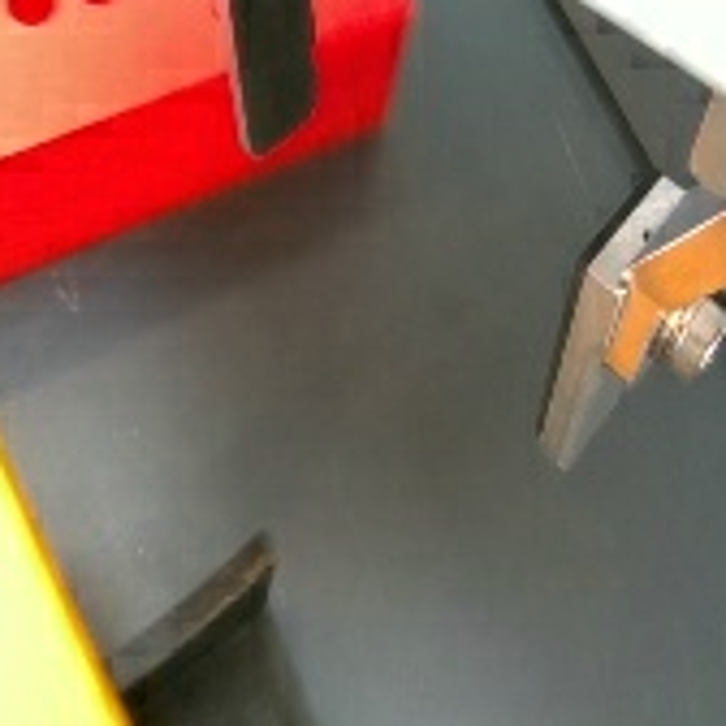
(1) Now determine: the surface at (58,654) or the surface at (187,399), which is farther from the camera?
Solution: The surface at (187,399).
(2) Depth of the surface at (79,209) from the viewer?
Solution: ~8.9in.
(3) Does the gap between the lens and the surface at (54,209) exceed 4.8in? Write 1 for yes and 0 for no.
Solution: 1
(4) How far off is the surface at (689,671) from the surface at (615,507)?
Solution: ~2.0in.
(5) Say how far the surface at (58,654) is from the surface at (187,399).
Solution: ~4.2in.
(6) what is distance of the surface at (689,671) to the camera
Solution: ~9.3in.
(7) What's the distance from my viewpoint to the surface at (611,676)?
Solution: ~9.1in.
